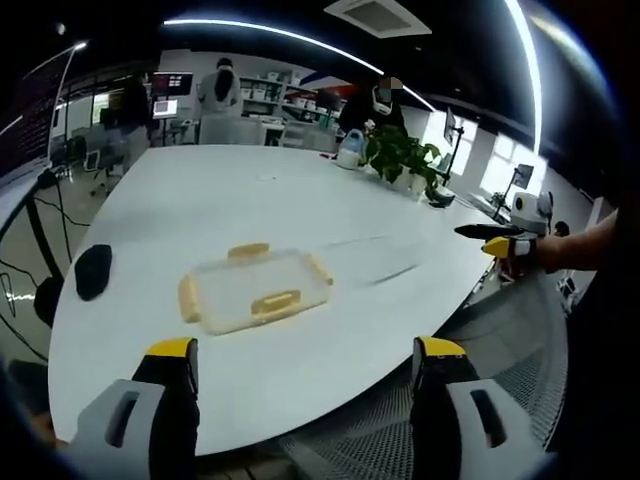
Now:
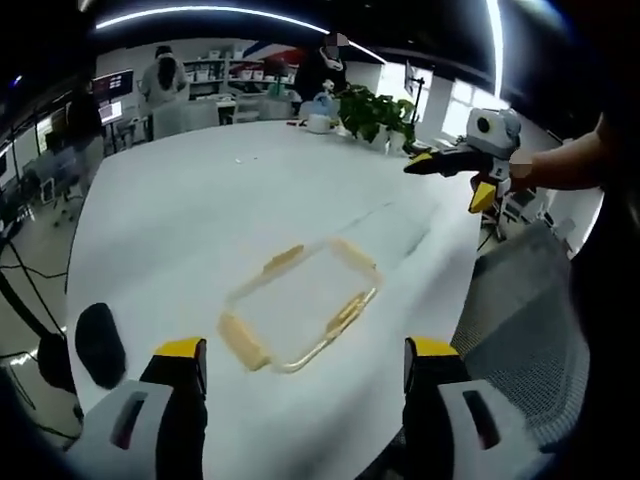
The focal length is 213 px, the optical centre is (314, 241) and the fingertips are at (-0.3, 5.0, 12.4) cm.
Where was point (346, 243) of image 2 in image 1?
[312, 257]
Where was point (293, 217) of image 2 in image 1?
[279, 228]
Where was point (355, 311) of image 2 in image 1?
[288, 307]
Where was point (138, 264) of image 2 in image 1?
[143, 230]
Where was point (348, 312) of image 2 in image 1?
[276, 302]
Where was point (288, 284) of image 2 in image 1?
[245, 273]
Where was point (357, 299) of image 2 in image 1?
[289, 294]
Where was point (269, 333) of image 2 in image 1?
[212, 300]
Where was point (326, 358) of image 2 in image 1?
[247, 335]
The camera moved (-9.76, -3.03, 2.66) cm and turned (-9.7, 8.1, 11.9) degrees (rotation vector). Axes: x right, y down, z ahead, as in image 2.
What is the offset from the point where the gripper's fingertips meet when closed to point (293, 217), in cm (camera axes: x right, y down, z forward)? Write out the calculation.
In image 1: (279, 228)
Lens distortion: small
With the camera's turn undone = (279, 228) rotated by (9.7, -8.1, -11.9) degrees = (240, 201)
Shift in x = 240 - 293 = -53 px
Pixels from centre = 240 - 314 = -74 px
Depth = (focal length * move right - pixels from centre * move ahead) / shift = (213 * (-9.76) - (-74) * 2.66) / (-53) = (-2078.88 - (-196.84)) / (-53) = -1882.04 / (-53) = 35.5 cm
Right of the camera = (x - centre x) * depth / focal length = (293 - 314) * 35.5 / 213 = -3.5 cm
Down from the camera = (y - centre y) * depth / focal length = (217 - 241) * 35.5 / 213 = -4.0 cm
From the fingertips = (right, down, depth) - fingertips = (-3.5, -4.0, 35.5) - (-0.3, 5.0, 12.4) = (-3.2, -9.0, 23.1) cm
Between the fingers? no
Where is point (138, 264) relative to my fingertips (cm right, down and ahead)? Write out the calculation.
In image 1: (143, 230)
Lens distortion: too large to triangulate
Estimated depth ≈ 22.0 cm
Right of the camera ≈ -24.7 cm
Down from the camera ≈ 3.2 cm
From the fingertips = (right, down, depth) - fingertips = (-24.7, 3.2, 22.0) - (-0.3, 5.0, 12.4) = (-24.4, -1.8, 9.6) cm
Between the fingers? no
